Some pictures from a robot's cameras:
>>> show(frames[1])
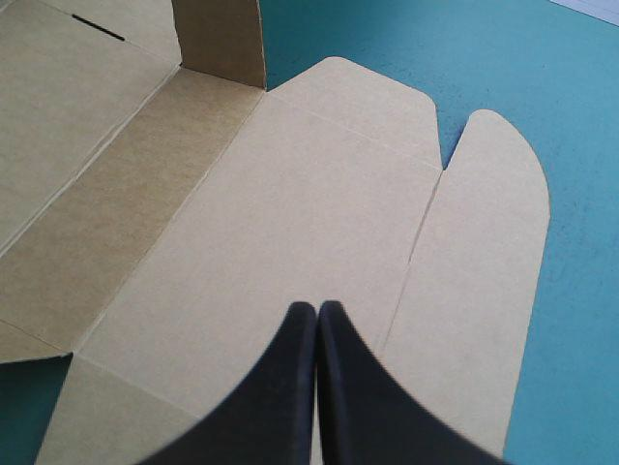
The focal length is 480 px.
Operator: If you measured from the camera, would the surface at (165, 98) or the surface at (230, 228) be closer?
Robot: surface at (230, 228)
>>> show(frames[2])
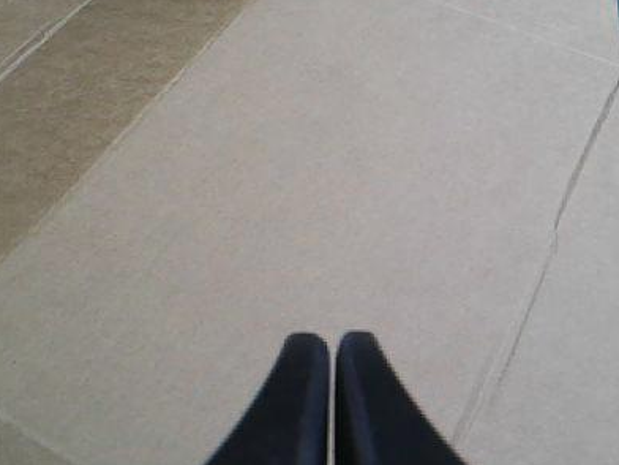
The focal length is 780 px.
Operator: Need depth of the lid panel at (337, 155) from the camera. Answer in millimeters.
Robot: 351
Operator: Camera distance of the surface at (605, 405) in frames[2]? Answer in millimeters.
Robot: 281
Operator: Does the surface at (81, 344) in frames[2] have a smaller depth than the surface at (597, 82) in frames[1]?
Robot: Yes
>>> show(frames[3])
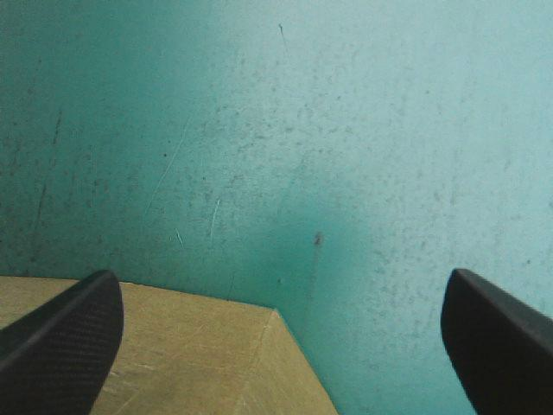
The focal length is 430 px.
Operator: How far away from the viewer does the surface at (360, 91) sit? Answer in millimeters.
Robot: 284
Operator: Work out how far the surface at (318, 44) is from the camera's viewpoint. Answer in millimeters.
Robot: 288
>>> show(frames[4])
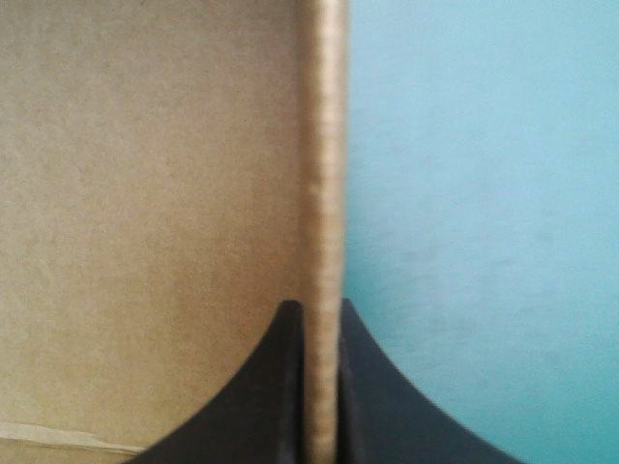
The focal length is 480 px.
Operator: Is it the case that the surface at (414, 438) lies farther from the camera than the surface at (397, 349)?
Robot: No
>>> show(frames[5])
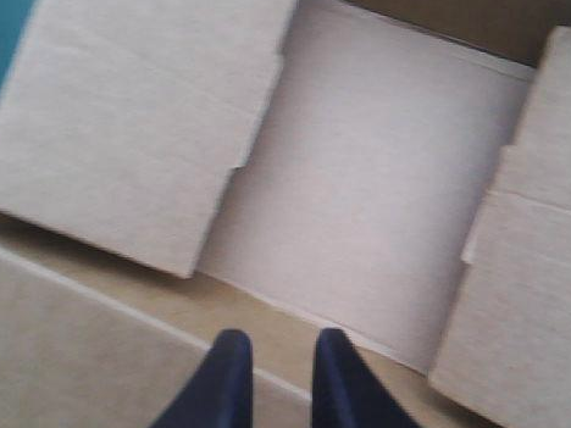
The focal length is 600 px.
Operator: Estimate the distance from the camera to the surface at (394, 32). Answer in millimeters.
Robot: 342
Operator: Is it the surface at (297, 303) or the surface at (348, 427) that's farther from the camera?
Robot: surface at (297, 303)
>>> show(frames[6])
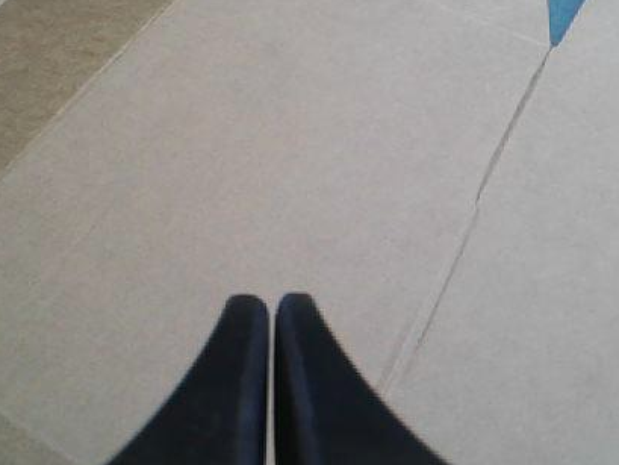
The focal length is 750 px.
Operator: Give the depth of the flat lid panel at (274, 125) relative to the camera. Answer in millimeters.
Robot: 348
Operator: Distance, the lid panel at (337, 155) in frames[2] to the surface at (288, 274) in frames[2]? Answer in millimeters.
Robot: 67
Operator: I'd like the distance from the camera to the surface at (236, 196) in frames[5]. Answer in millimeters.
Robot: 337
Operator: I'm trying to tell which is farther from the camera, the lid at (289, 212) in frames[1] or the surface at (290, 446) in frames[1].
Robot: lid at (289, 212) in frames[1]
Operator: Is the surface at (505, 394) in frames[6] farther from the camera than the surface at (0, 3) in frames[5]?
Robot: No
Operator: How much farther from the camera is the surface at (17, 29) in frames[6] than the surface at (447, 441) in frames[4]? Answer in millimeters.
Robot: 313
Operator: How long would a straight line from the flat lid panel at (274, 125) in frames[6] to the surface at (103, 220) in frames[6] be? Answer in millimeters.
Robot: 91
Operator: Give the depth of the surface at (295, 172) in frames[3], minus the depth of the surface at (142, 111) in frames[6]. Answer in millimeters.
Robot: -63
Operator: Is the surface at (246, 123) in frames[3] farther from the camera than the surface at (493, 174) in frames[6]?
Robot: No
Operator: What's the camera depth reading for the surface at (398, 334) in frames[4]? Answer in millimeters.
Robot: 186
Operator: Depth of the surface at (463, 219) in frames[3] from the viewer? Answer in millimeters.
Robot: 277
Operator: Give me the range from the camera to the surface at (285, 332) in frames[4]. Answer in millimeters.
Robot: 100
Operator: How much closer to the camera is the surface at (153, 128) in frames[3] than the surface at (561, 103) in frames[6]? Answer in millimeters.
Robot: 66
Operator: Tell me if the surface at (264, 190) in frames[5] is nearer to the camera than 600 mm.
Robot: Yes
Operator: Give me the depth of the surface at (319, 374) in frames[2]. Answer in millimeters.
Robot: 104
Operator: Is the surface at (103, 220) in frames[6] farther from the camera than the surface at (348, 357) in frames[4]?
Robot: Yes
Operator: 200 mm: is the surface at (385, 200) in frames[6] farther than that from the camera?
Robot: Yes
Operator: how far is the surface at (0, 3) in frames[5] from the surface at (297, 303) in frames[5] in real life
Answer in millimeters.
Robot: 257
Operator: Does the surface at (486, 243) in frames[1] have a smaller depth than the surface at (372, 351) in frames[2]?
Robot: No
